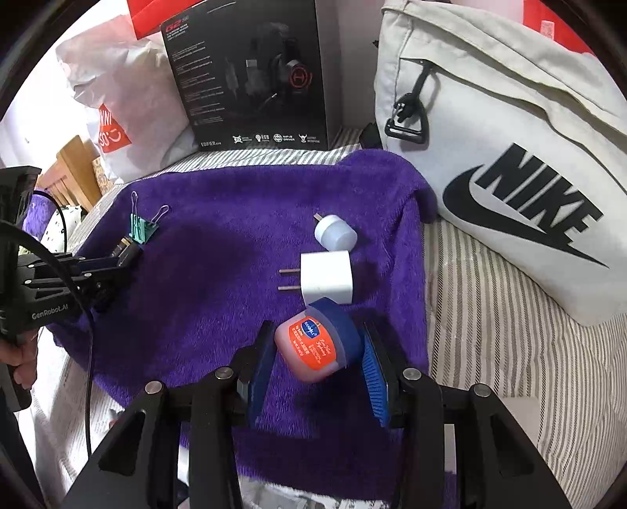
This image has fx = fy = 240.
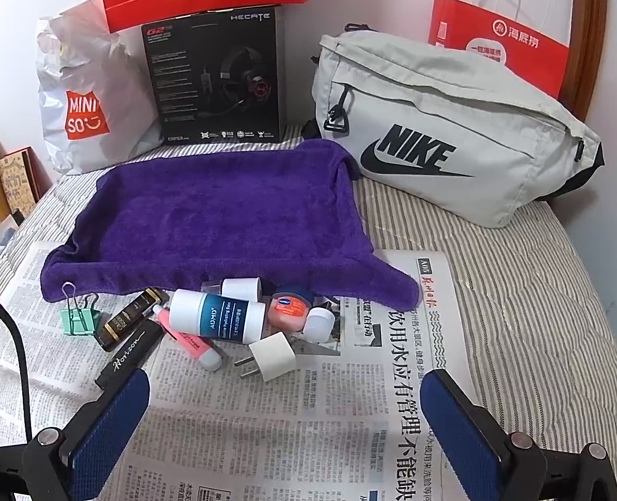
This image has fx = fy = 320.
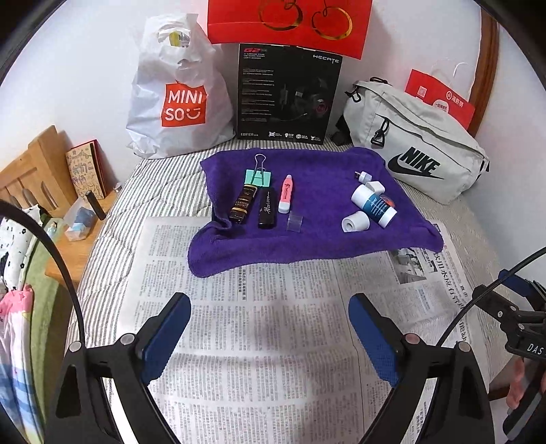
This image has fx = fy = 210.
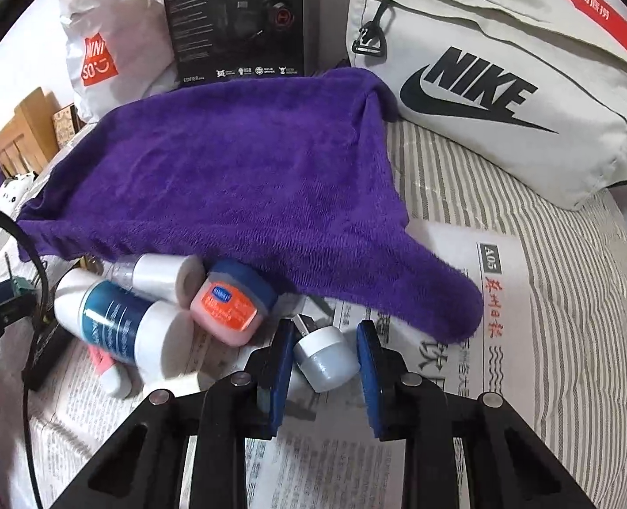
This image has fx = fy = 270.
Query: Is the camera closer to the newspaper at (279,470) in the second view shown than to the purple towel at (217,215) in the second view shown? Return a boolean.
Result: true
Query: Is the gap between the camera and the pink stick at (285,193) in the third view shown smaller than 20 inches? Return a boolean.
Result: true
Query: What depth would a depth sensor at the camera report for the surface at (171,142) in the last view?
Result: approximately 9.1 inches
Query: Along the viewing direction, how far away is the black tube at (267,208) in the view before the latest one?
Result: approximately 11.7 inches
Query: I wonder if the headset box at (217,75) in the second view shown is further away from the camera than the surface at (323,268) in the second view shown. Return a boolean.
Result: true
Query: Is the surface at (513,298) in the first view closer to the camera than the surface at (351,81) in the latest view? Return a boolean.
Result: true
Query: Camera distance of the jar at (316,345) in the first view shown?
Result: approximately 4.0 inches
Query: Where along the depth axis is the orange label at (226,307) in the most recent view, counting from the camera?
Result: approximately 4.6 inches
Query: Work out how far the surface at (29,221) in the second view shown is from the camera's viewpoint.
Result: approximately 15.2 inches
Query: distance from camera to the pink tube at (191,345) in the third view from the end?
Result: approximately 9.5 inches
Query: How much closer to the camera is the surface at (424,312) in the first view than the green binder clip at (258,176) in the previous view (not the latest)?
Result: 8.9 inches
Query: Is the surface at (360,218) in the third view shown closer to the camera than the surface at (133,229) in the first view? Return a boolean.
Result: false
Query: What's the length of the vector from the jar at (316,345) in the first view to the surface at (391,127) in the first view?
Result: approximately 6.1 inches
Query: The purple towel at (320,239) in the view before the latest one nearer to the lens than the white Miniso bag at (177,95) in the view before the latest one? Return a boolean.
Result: true
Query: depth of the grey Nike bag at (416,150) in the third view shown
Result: approximately 13.3 inches
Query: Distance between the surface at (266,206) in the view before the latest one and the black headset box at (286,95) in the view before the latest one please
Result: approximately 10.5 inches
